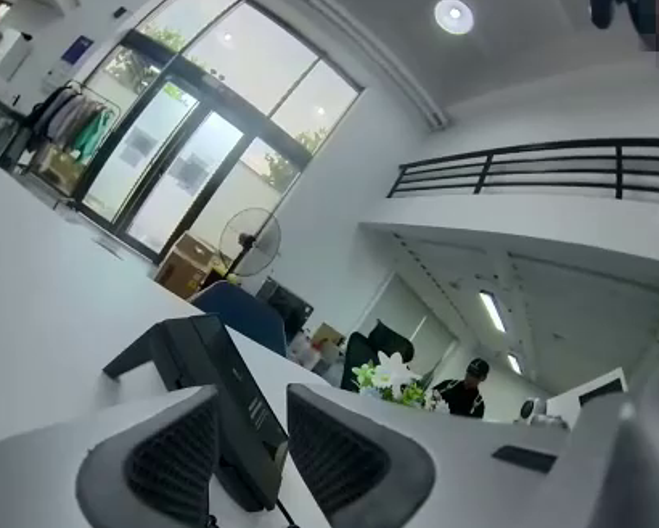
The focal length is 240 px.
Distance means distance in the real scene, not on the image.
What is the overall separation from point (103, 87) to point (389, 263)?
17.297 feet

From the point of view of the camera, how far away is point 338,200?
145.84 inches

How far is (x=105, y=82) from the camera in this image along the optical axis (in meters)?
1.968

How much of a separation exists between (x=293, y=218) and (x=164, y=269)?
6.259 ft

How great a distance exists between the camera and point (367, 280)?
163.44 inches

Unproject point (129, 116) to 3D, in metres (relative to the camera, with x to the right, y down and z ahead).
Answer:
(-2.586, -2.105, 2.272)

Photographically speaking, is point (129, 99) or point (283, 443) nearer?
point (283, 443)

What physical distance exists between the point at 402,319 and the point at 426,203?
2.467 metres

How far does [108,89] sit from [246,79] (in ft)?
6.753

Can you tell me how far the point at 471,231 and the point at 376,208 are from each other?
5.204 ft

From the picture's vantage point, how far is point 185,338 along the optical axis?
7.87 inches

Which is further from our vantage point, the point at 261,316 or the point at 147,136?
the point at 147,136

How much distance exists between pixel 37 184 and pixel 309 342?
4.495 metres

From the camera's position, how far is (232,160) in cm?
311.1

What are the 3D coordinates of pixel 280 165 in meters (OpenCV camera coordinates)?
(-0.688, -1.506, 3.480)

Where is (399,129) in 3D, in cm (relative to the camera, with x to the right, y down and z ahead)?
(128.4, -226.6, 399.3)

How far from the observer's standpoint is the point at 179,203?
285.9 centimetres

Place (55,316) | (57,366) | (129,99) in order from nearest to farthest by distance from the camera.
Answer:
(57,366)
(55,316)
(129,99)

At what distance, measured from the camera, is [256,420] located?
228mm

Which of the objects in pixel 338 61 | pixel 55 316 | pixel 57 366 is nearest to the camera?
pixel 57 366

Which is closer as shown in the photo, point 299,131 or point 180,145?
point 180,145

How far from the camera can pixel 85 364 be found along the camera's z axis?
0.157 meters

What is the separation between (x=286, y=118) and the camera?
338.0 cm
